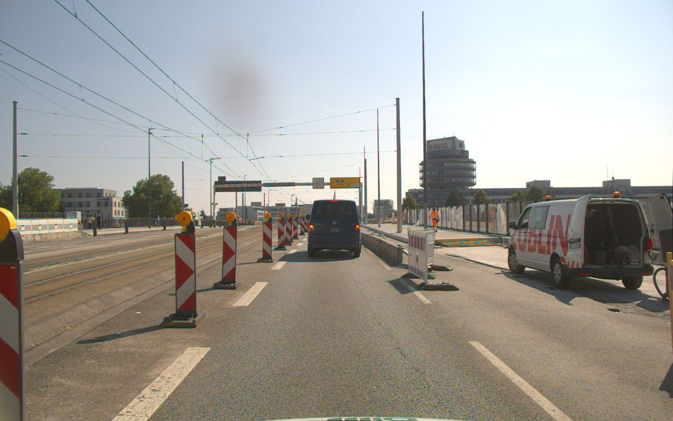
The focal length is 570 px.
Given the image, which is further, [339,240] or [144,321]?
[339,240]

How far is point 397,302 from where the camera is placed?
9.75 meters

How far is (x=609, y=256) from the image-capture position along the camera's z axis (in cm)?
1332

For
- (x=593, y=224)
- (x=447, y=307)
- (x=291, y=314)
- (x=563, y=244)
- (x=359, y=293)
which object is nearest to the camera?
(x=291, y=314)

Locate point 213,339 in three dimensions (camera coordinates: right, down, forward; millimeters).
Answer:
(-1706, 1670, 7503)

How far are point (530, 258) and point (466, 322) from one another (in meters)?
7.52

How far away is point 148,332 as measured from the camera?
7.24 meters

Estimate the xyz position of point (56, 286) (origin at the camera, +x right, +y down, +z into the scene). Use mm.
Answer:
(-5381, 1428, 10682)

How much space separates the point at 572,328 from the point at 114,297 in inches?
278

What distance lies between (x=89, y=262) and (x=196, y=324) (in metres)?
9.63

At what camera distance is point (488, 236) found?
30510 millimetres

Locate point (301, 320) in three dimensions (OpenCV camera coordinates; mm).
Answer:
(-572, 1546, 8096)

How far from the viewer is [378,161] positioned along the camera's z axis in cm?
6087

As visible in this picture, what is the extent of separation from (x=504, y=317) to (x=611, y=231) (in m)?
7.01

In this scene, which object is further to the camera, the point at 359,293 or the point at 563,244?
the point at 563,244

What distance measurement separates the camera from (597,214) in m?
14.1

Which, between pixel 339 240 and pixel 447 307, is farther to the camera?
pixel 339 240

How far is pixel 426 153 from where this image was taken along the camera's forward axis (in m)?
31.6

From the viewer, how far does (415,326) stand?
302 inches

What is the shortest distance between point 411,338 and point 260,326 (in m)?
2.07

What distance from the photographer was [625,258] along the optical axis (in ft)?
41.0

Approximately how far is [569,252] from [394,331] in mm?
6597

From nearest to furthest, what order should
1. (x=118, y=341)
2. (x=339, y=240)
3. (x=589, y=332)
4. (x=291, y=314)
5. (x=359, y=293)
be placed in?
(x=118, y=341) → (x=589, y=332) → (x=291, y=314) → (x=359, y=293) → (x=339, y=240)
